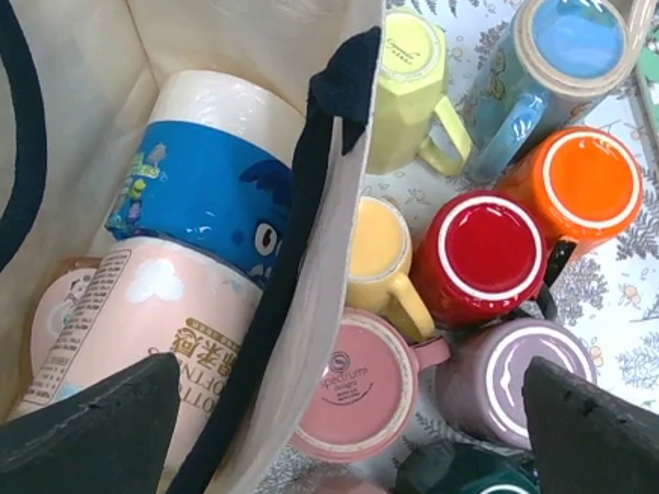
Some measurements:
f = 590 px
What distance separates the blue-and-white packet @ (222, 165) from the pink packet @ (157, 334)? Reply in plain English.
11.0 centimeters
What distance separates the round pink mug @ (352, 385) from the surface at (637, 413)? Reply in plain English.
22.8 centimeters
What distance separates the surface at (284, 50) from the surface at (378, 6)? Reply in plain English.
10.7 centimeters
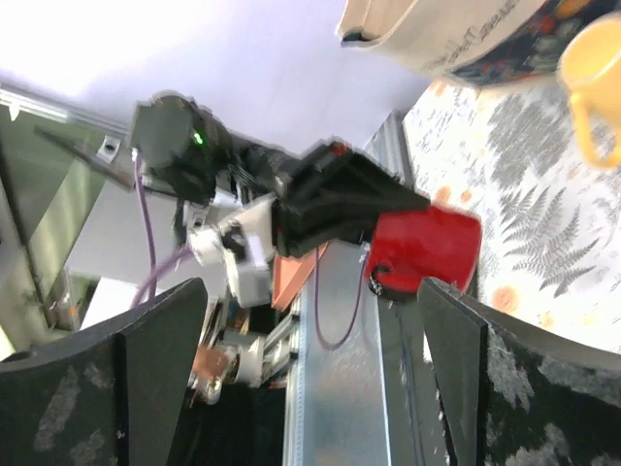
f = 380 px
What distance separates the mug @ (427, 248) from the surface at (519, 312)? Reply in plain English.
19.1 centimeters
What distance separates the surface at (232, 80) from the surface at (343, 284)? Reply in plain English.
50.1 centimeters
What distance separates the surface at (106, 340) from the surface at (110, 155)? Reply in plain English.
97.5 centimeters
